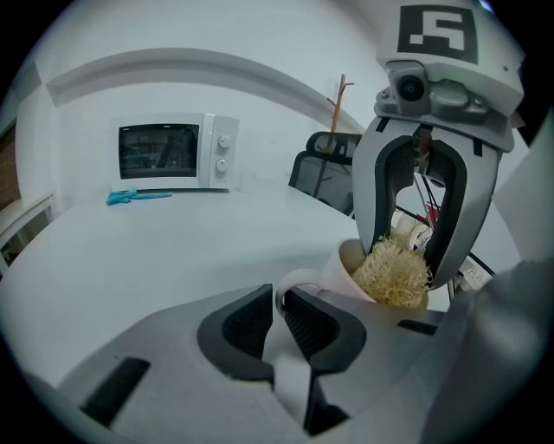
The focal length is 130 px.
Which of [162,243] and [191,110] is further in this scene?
[191,110]

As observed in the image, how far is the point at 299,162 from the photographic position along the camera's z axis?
823 millimetres

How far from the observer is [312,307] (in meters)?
0.07

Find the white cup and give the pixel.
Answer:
(351, 264)

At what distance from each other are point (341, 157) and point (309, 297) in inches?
29.58

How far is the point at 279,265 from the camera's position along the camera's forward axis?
0.636ft

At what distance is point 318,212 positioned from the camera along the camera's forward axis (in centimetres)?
45.3

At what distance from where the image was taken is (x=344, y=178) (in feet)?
2.02

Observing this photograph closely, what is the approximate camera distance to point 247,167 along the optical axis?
85.9 cm

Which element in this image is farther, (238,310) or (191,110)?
(191,110)

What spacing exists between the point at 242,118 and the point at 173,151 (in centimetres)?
59.7

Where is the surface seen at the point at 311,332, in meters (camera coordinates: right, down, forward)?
(0.021, 0.068, 0.064)

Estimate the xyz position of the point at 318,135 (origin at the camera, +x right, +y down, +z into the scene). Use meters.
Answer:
(0.252, -0.510, 0.679)

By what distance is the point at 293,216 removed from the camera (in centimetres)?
37.9

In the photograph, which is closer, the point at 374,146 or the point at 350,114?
the point at 374,146

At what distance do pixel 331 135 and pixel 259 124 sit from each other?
474mm

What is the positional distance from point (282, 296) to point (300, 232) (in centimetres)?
20.8

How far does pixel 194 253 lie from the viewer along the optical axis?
0.580 ft
